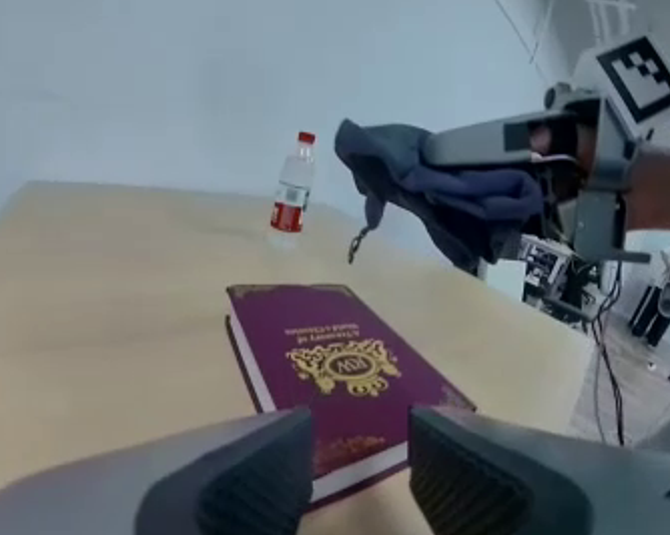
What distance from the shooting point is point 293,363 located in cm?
23.4

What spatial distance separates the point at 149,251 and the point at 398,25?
51.74 inches

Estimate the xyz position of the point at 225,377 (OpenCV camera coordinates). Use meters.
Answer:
(-0.099, 0.099, 0.259)

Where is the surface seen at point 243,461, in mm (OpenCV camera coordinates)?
(-25, 53, 73)

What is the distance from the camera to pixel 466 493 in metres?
0.073

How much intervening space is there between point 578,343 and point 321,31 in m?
1.226

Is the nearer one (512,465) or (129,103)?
(512,465)

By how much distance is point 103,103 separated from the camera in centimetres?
65.8

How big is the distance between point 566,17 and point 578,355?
10.838ft

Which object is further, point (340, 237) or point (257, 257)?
point (340, 237)

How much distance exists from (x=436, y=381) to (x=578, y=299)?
144.08 inches

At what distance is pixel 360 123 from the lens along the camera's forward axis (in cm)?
120.1

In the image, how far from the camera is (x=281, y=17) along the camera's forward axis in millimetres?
814

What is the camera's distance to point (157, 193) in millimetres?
791

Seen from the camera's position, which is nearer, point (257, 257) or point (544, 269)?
point (257, 257)

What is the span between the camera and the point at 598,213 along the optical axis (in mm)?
159

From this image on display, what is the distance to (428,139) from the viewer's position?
20.4 centimetres

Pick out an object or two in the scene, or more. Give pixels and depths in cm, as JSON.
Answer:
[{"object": "cloth", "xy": [410, 175], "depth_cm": 21.0}, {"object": "book", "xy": [331, 367], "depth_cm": 24.1}]
